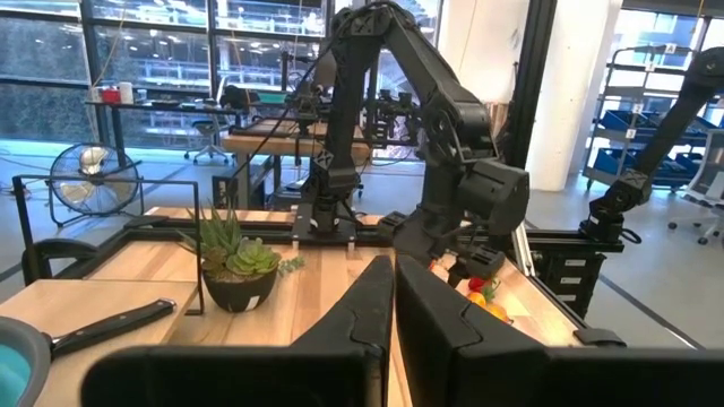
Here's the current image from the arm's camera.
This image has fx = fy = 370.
The z-distance from the camera to pixel (91, 216) is 2.71 m.
Pixel (657, 286) has a depth from the camera of 2.35 m.
The range from the camera to pixel (55, 133) is 3.83 m.
Looking through the camera, pixel (546, 297) is about 0.59 m away.
Of pixel (329, 224) and pixel (683, 209), the camera is farther from pixel (683, 209).
A string stretched from pixel (91, 216) to pixel (39, 106) would measure 2.04 m.
